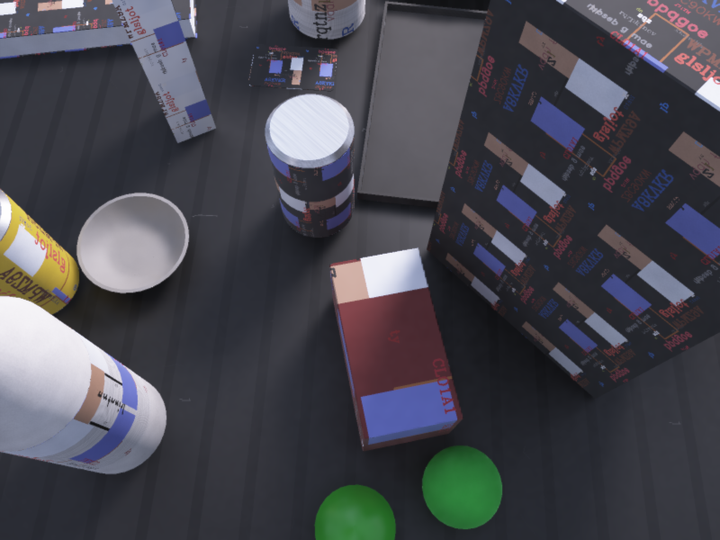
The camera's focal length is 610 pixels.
- Any idea how far the bowl near (132, 242) is from pixel (681, 81)?
A: 0.772 m B: 0.447 m C: 1.335 m
- B: 0.447 m
- Say the depth of the ball near (462, 487).
A: 0.411 m B: 3.311 m C: 0.824 m D: 1.652 m
- A: 0.411 m
- Need to know if the bowl near (132, 242) is further from the camera than the can near (313, 163).
A: Yes B: No
- A: Yes
- For pixel (380, 121) and pixel (681, 81), which is farther from the camera?
A: pixel (380, 121) B: pixel (681, 81)
- A: pixel (380, 121)
- So how far away from us is pixel (231, 449) in this picture?
A: 0.952 m B: 0.474 m C: 1.350 m D: 0.672 m
- B: 0.474 m
- the depth at pixel (478, 85)?
A: 0.334 m B: 0.208 m C: 0.535 m
- A: 0.334 m
- Of pixel (260, 103) and pixel (574, 391), is the latter farther from the camera?
A: Yes B: No
- B: No
